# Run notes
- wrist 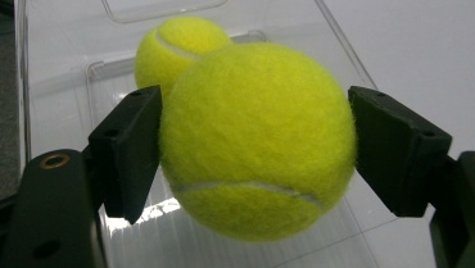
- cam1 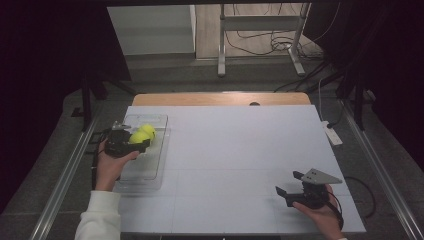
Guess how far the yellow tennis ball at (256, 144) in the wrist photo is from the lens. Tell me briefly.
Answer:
Somewhere near 73 millimetres.
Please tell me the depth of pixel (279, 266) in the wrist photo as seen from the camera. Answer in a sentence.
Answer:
I'd estimate 167 millimetres.
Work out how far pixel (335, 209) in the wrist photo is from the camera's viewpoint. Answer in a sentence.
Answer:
Pixel (335, 209) in the wrist photo sits about 183 millimetres away.
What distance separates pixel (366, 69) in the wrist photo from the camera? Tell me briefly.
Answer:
235 millimetres or so.
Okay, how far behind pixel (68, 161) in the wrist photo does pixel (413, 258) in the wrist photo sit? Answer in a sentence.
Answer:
Pixel (413, 258) in the wrist photo is farther by 103 millimetres.
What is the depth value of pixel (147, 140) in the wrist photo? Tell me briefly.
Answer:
Maybe 89 millimetres.
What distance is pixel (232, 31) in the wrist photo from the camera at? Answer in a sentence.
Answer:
It's 242 millimetres away.
